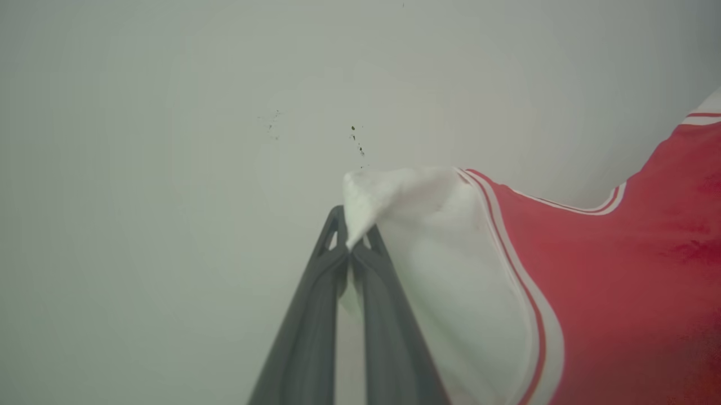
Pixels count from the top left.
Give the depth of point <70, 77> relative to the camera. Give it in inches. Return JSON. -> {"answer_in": 10.8}
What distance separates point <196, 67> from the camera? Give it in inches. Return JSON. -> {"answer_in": 11.8}
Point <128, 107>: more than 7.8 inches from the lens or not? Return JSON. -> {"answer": true}
